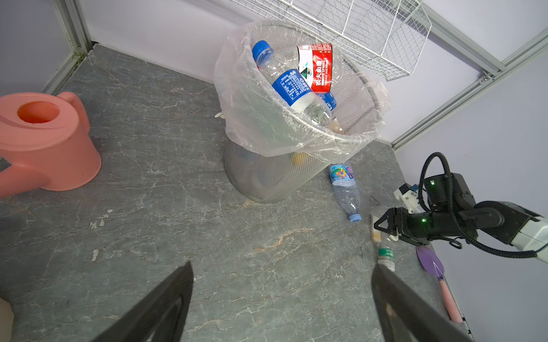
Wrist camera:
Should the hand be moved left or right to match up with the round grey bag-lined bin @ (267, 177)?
left
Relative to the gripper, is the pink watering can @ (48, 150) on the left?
Yes.
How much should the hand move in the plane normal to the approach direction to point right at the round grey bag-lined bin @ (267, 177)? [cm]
left by 1.8; down by 10.0
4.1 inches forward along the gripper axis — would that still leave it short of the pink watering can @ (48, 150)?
Yes.
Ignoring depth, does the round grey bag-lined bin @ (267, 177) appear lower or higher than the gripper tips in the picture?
Higher.
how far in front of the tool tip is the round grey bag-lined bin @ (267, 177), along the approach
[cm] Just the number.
27.3
